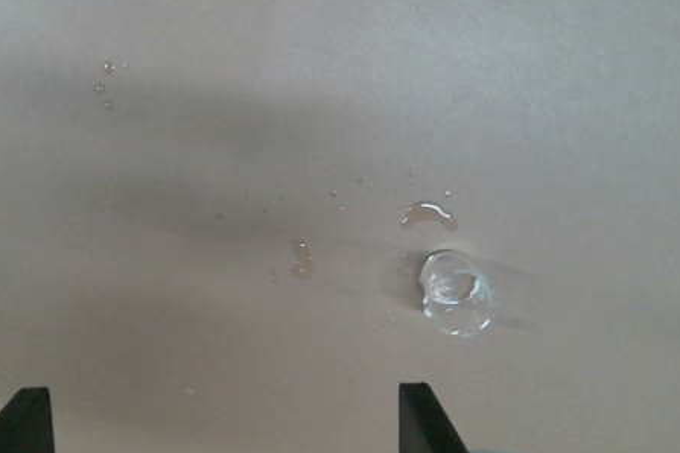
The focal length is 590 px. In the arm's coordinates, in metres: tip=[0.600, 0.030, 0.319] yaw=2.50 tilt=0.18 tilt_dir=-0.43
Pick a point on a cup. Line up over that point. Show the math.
Cup: at (454, 292)
Where the gripper would land: (320, 190)
Offset right in the picture ≈ 0.108 m
Offset up in the picture ≈ -0.083 m
Picture right, in the arm's axes = (cos(yaw), sin(yaw)) = (cos(2.50), sin(2.50)) = (-0.801, 0.598)
Picture up, in the arm's axes = (-sin(yaw), cos(yaw)) = (-0.598, -0.801)
Move = offset right × picture right + offset up × picture up = 0.108 × (-0.801, 0.598) + (-0.083) × (-0.598, -0.801) = (-0.037, 0.131) m
New position = tip + move = (0.600, 0.030) + (-0.037, 0.131) = (0.563, 0.161) m
Length of the move = √((-0.037)² + 0.131²) = 0.136 m
Already lined up (within 0.02 m)? 0.136 ≥ 0.02, so no
